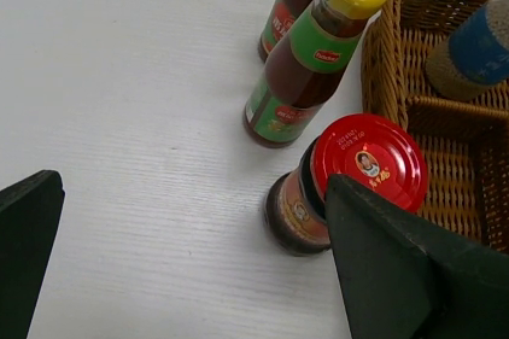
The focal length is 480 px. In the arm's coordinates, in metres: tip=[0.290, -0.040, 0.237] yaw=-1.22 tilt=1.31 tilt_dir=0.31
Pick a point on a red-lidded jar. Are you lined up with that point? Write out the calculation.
Red-lidded jar: pixel (363, 146)
Spot straight below the gripper: (156, 273)
Error right in the image ≈ 0.106 m
Error up in the image ≈ 0.054 m
Image right, in the arm's axes = (cos(yaw), sin(yaw)) = (cos(-1.22), sin(-1.22)) = (0.344, -0.939)
Image up, in the arm's axes = (-sin(yaw), cos(yaw)) = (0.939, 0.344)
Move = error right · image right + error up · image up = 0.106 · (0.344, -0.939) + 0.054 · (0.939, 0.344) = (0.087, -0.081) m
Target = tip + move = (0.290, -0.040) + (0.087, -0.081) = (0.377, -0.121) m
Length of the move = √(0.087² + (-0.081)²) = 0.119 m
Lined up (within 0.02 m)? 0.119 ≥ 0.02, so no
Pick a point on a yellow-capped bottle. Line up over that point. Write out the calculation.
Yellow-capped bottle: pixel (304, 70)
Spot straight below the gripper: (156, 273)
Error right in the image ≈ 0.080 m
Error up in the image ≈ 0.108 m
Image right, in the arm's axes = (cos(yaw), sin(yaw)) = (cos(-1.22), sin(-1.22)) = (0.344, -0.939)
Image up, in the arm's axes = (-sin(yaw), cos(yaw)) = (0.939, 0.344)
Move = error right · image right + error up · image up = 0.080 · (0.344, -0.939) + 0.108 · (0.939, 0.344) = (0.129, -0.038) m
Target = tip + move = (0.290, -0.040) + (0.129, -0.038) = (0.419, -0.078) m
Length of the move = √(0.129² + (-0.038)²) = 0.134 m
Lined up to begin with (within 0.02 m)? 0.134 ≥ 0.02, so no
